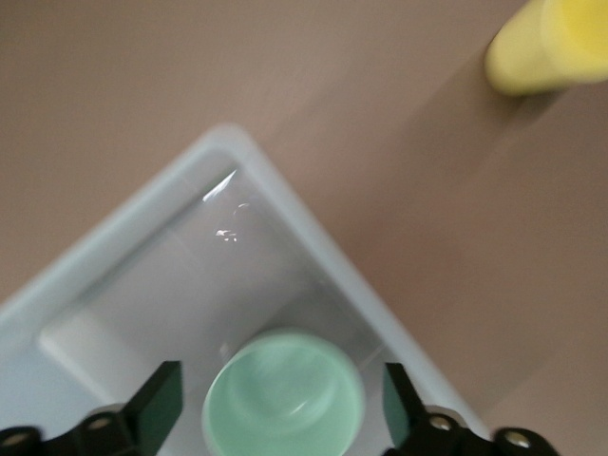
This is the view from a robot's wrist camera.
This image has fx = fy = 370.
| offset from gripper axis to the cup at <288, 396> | left 6 millimeters / down 92 millimeters |
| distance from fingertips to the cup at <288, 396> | 170 millimeters |
